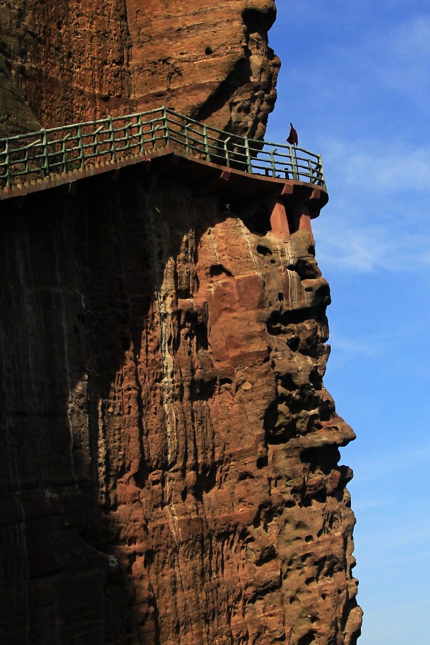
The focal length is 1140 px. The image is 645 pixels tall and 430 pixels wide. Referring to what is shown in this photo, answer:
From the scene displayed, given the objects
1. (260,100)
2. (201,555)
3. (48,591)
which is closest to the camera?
(48,591)

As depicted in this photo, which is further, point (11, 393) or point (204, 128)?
point (204, 128)

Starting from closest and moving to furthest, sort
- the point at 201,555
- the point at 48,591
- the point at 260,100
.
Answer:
the point at 48,591, the point at 201,555, the point at 260,100

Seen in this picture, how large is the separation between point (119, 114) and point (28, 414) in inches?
415

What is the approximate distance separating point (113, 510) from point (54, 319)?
14.0 ft

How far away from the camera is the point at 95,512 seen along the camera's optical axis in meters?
23.7

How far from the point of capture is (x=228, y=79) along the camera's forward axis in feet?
101

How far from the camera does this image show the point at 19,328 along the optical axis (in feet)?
74.7

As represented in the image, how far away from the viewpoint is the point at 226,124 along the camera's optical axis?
30575mm

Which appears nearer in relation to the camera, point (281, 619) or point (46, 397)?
point (46, 397)

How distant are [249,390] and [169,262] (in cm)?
380

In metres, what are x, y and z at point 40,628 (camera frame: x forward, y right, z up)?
(21.37, -3.27, -5.73)

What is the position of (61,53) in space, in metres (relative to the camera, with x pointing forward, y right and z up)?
(28.76, -3.91, 6.83)

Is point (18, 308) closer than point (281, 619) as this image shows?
Yes

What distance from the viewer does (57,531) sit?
22402 millimetres

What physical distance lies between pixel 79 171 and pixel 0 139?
6.30 ft

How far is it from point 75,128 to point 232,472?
9.28 meters

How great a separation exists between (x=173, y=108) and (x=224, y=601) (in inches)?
502

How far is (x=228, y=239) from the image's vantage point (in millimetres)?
28844

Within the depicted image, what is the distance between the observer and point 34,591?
70.4 feet

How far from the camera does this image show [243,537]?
27460 mm

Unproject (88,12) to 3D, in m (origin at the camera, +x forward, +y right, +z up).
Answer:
(29.96, -3.35, 8.23)

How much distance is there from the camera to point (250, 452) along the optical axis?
2772 cm
